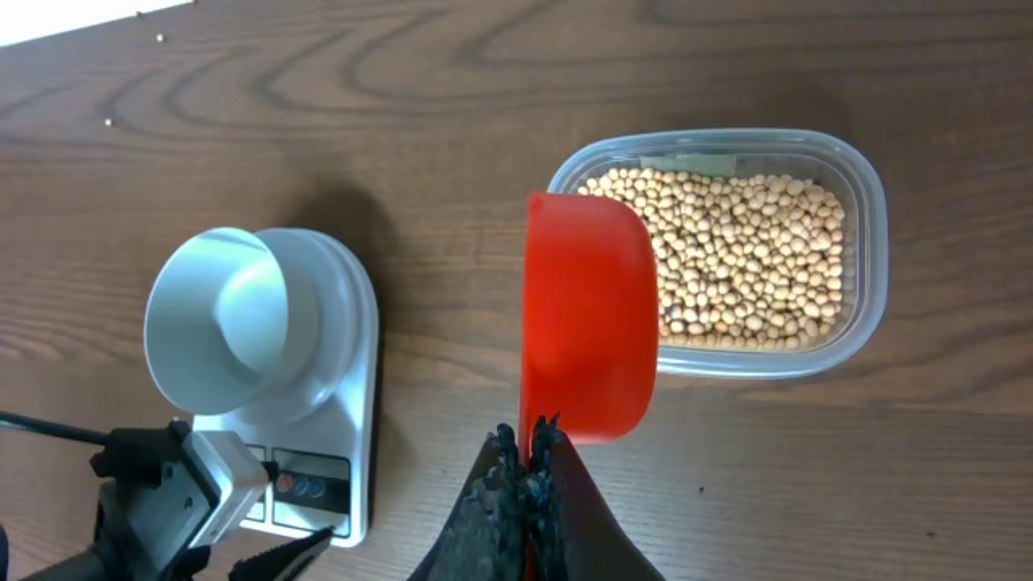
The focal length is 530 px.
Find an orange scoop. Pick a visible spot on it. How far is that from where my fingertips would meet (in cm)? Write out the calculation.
Where the fingertips would meet: at (510, 480), depth ≈ 9.5 cm
Orange scoop: at (589, 268), depth ≈ 11.1 cm
Forward = object depth - fingertip depth = 11.1 - 9.5 = 1.6 cm
Right of the fingertips ≈ 1.7 cm
Down from the fingertips ≈ -3.9 cm
Straight-line distance = √(forward² + right² + down²) = √(1.6² + 1.7² + (-3.9)²) = 4.5 cm
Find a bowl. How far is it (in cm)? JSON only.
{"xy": [719, 152], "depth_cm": 26.6}
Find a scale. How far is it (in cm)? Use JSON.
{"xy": [302, 425], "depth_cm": 36.9}
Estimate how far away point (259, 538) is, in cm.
39.4
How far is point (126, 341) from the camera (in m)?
0.468
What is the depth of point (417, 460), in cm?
36.2
